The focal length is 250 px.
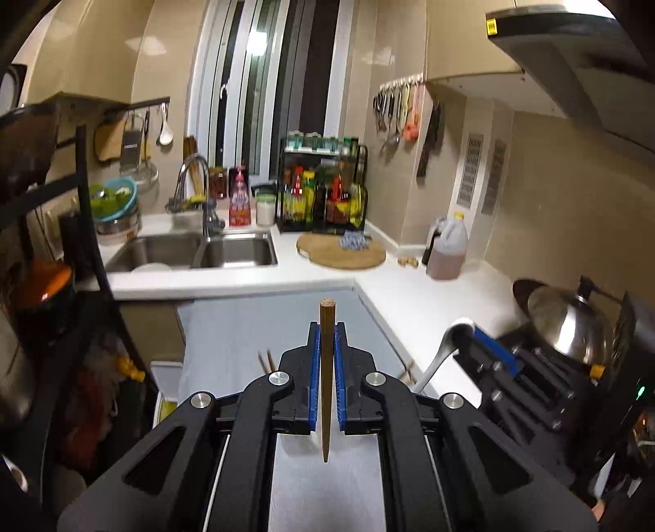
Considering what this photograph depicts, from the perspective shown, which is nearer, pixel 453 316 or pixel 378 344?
pixel 378 344

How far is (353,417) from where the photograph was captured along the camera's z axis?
0.065 metres

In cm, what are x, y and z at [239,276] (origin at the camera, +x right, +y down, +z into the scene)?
(-27.3, 3.5, 74.3)

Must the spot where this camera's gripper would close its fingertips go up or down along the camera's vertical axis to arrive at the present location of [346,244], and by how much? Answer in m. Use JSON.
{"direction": "up", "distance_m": 0.116}

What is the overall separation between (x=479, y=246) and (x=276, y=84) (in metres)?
1.218

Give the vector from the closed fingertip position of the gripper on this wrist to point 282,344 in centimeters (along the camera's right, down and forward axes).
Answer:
(-11.1, 15.8, 45.2)

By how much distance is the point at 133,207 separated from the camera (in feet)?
2.866

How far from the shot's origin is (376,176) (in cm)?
107.3

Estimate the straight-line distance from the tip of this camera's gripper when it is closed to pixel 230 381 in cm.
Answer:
44.6

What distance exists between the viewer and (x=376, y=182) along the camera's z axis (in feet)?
3.529

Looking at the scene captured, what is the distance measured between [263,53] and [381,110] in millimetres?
684

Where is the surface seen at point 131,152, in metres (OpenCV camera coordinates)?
(-0.946, -0.545, 0.835)

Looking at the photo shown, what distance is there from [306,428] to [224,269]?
780 millimetres

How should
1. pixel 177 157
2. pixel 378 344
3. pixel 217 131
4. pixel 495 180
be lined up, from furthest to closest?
pixel 217 131 > pixel 177 157 > pixel 495 180 > pixel 378 344

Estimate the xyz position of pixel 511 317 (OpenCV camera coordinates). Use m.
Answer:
(0.614, 0.175, 0.665)

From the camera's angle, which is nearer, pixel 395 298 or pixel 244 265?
pixel 395 298

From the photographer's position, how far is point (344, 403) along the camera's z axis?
71 millimetres

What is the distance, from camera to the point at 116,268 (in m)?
0.721

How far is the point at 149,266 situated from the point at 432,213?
123.7cm

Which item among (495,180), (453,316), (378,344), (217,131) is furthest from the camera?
(217,131)

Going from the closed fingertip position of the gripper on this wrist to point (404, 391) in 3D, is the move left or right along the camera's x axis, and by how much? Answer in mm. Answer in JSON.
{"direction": "right", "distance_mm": 25}

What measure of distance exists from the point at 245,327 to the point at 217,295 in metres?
0.158

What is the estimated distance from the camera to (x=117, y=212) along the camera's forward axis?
76.7 cm

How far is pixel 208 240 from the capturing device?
1014 millimetres

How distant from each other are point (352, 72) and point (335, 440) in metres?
1.446

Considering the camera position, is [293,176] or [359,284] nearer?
[359,284]

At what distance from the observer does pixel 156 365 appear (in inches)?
28.81
